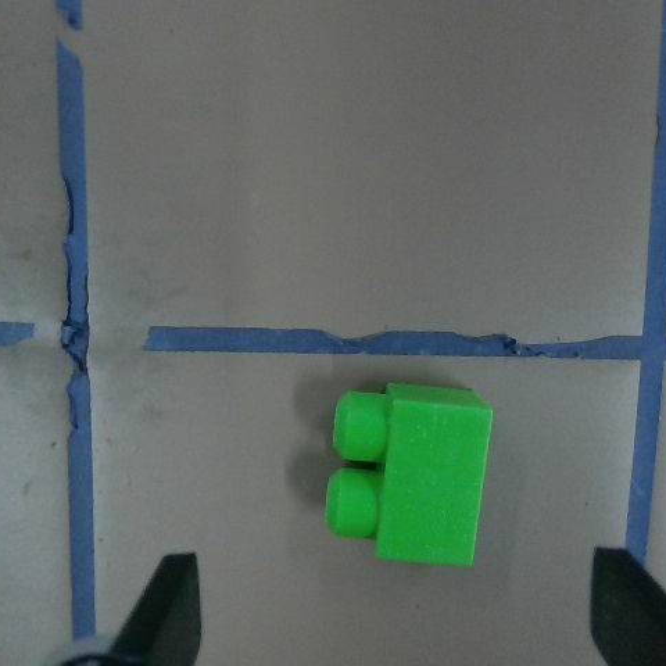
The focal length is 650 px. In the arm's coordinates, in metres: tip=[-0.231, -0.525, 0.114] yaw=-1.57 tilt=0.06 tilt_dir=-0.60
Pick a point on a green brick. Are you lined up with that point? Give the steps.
Green brick: at (422, 436)
Going straight down, the gripper lands at: (368, 466)
Error right in the image: about 0.020 m
Error up in the image: about 0.013 m
Image right, in the arm's axes = (cos(yaw), sin(yaw)) = (cos(-1.57), sin(-1.57)) = (0.001, -1.000)
Image up, in the arm's axes = (-sin(yaw), cos(yaw)) = (1.000, 0.001)
Move = error right * image right + error up * image up = 0.020 * (0.001, -1.000) + 0.013 * (1.000, 0.001) = (0.013, -0.020) m
Target = tip + move = (-0.231, -0.525) + (0.013, -0.020) = (-0.218, -0.545) m
Length of the move = sqrt(0.013^2 + (-0.020)^2) = 0.024 m
Lined up (within 0.02 m)? 0.024 >= 0.02, so no
